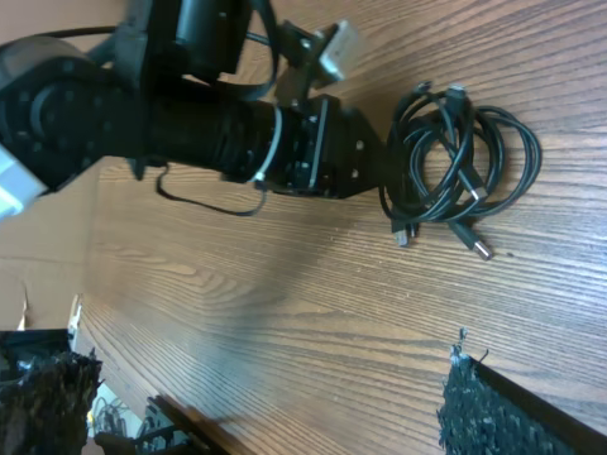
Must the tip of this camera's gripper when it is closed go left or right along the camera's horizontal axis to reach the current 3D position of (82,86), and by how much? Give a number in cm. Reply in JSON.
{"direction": "left", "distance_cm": 10.5}

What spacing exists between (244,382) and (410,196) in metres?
0.297

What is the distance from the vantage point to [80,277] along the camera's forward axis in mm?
902

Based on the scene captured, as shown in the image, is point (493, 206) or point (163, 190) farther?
point (163, 190)

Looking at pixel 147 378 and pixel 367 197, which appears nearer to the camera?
pixel 367 197

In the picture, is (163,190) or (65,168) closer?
(65,168)

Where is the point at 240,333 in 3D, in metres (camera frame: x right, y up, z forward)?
(-0.078, -0.130, 0.501)

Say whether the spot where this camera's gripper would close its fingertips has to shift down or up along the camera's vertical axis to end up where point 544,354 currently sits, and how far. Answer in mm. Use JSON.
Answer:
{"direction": "down", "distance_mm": 50}

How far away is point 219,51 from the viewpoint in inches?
9.27

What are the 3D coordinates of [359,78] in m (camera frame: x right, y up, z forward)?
(0.056, 0.151, 0.420)

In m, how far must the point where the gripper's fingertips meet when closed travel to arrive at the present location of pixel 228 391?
0.451

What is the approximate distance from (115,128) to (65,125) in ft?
0.082

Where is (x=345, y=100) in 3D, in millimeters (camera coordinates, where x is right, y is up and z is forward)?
(43, 132, 429)

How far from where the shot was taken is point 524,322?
0.967ft

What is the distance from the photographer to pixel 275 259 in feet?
1.550

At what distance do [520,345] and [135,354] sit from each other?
1.963 feet

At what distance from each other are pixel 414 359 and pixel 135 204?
1.943 ft

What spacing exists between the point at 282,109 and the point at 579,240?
214 millimetres

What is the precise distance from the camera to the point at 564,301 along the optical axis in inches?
11.04

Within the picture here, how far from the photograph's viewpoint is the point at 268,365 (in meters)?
0.461

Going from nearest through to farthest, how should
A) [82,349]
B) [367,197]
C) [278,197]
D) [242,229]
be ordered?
[367,197] → [278,197] → [242,229] → [82,349]

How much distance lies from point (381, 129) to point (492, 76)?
10.2 cm

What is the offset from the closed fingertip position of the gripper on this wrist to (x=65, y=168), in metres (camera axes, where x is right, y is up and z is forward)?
(-0.123, 0.066, 0.119)

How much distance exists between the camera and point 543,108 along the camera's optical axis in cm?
30.2

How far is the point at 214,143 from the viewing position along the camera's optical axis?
0.855ft

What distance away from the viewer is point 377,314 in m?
0.375

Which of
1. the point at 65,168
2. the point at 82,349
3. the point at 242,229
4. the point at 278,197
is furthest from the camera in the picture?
the point at 82,349
